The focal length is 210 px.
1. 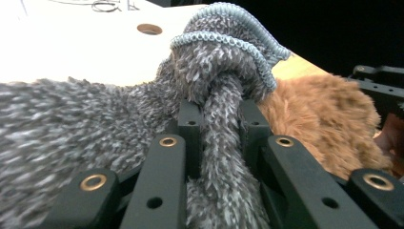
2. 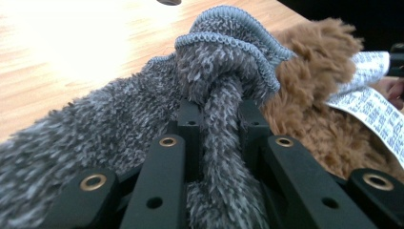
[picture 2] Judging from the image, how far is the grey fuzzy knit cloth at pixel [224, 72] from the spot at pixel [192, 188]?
A string stretched from the grey fuzzy knit cloth at pixel [224, 72] to the spot at pixel [192, 188] would measure 54 mm.
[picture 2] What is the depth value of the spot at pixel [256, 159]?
Seen from the camera, the spot at pixel [256, 159] lies at a depth of 85 mm.
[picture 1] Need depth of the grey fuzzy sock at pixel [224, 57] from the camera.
In camera coordinates, the grey fuzzy sock at pixel [224, 57] has a depth of 97 mm.
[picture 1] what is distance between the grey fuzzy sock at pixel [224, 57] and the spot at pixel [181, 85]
Between the grey fuzzy sock at pixel [224, 57] and the spot at pixel [181, 85], the distance is 25 mm.
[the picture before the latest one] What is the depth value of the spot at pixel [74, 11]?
Seen from the camera, the spot at pixel [74, 11] lies at a depth of 1685 mm.
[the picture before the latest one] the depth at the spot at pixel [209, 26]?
In camera coordinates, the spot at pixel [209, 26] has a depth of 108 mm.
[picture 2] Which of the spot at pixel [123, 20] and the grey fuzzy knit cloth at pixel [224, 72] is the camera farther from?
Between the spot at pixel [123, 20] and the grey fuzzy knit cloth at pixel [224, 72], the one lying at greater depth is the spot at pixel [123, 20].
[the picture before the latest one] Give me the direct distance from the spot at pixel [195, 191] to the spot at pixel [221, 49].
Going straight from the spot at pixel [195, 191] to the spot at pixel [221, 49] covers 64 mm.
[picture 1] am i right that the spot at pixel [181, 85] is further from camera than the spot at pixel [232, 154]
Yes.
